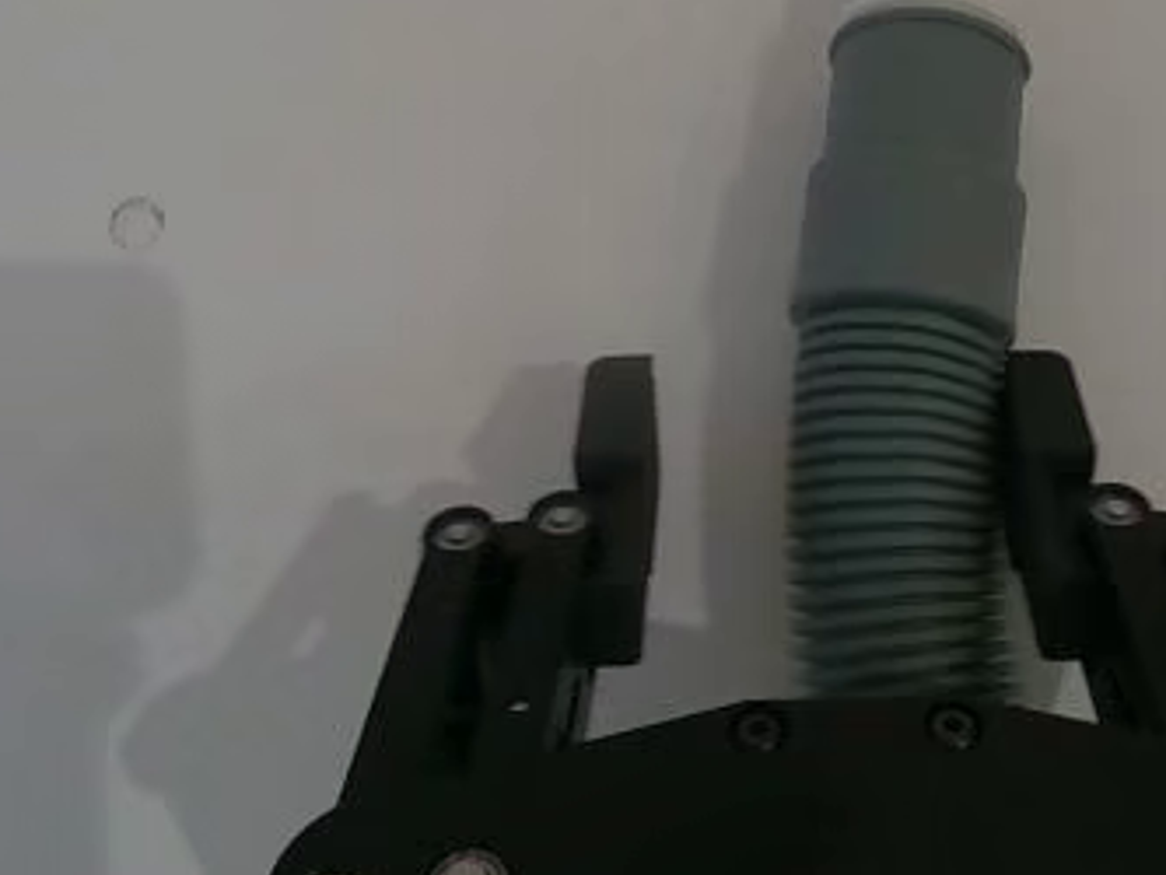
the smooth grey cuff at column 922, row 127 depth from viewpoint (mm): 166
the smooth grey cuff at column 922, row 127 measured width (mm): 24
